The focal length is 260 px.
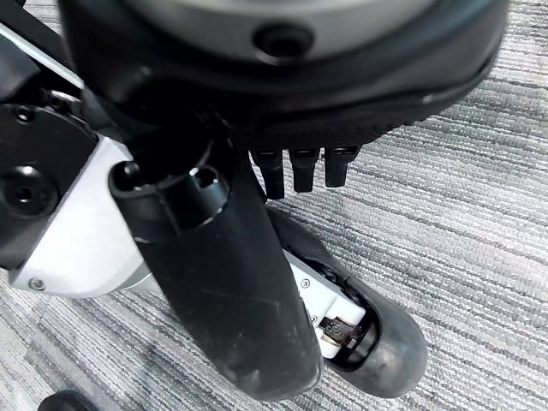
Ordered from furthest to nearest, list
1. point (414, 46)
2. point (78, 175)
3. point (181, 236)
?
point (78, 175) > point (181, 236) > point (414, 46)

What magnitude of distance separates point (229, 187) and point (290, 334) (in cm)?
4.8

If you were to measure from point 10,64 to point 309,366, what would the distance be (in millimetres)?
129

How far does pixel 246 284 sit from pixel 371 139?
5.1 centimetres

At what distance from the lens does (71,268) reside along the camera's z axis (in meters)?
0.09

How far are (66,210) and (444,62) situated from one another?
0.10 meters

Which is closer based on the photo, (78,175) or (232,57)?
(232,57)

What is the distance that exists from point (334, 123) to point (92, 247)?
8.5 cm

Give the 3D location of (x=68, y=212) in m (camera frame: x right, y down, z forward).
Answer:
(-0.065, 0.000, 0.083)

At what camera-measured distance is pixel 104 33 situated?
4.0cm

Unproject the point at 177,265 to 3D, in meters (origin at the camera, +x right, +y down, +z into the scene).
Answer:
(-0.024, 0.013, 0.064)

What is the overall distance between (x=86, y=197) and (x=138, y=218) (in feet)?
0.12

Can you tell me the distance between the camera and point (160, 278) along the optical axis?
0.07 meters

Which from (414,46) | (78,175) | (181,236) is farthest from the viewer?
(78,175)

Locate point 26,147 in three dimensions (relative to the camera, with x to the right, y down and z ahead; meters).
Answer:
(-0.071, -0.019, 0.075)

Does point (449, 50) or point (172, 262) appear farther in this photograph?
point (172, 262)

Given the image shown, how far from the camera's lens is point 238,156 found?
65mm

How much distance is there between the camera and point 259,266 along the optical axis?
70 mm

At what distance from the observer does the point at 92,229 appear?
0.09m

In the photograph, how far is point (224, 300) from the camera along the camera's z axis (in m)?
0.07

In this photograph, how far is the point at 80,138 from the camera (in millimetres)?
79

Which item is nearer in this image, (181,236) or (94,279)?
(181,236)

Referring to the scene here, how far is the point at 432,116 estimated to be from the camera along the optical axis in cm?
24.5
